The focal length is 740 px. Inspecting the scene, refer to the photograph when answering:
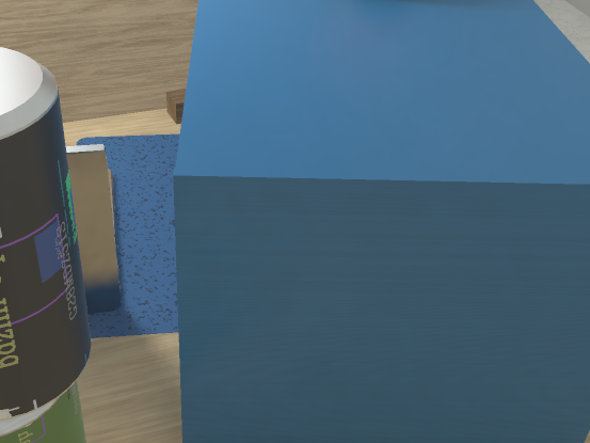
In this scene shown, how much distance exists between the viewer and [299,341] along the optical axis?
520mm

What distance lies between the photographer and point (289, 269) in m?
0.480

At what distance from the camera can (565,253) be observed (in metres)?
0.485

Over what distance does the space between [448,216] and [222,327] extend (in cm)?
16.9

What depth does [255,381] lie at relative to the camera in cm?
54.3

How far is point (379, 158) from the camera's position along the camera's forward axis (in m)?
0.462

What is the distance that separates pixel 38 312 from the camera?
0.807 feet

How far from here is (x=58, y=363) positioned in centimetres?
26.6

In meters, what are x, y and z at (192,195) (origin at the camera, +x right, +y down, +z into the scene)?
(-0.061, -0.015, 0.441)

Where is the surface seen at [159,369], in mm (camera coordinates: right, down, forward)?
(-119, 130, 649)

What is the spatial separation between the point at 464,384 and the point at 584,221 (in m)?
0.158

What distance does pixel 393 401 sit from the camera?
564mm

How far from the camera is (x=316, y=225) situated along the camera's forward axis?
1.509 ft

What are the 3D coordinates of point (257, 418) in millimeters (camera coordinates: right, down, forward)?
(-29, 150, 569)

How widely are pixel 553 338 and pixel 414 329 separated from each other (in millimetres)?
99
